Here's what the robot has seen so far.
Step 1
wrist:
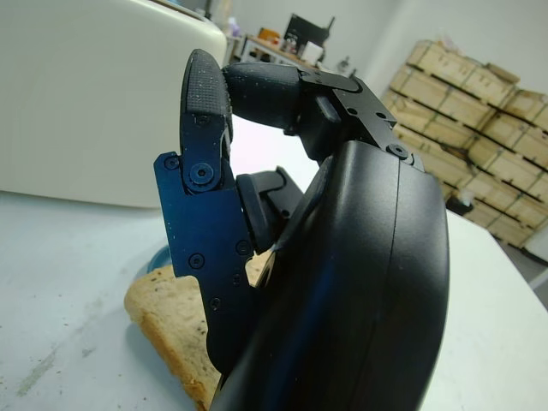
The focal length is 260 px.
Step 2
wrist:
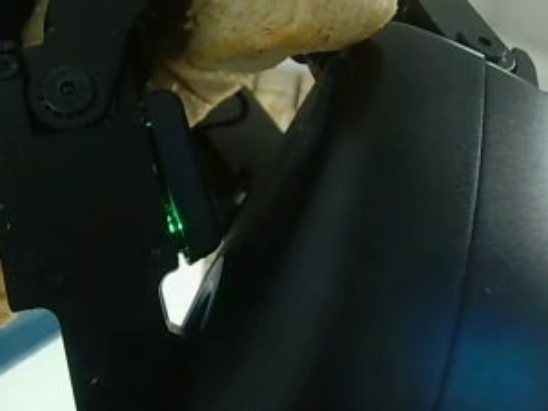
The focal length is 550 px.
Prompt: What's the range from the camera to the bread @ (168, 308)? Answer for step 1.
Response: It's 16.1 cm away.

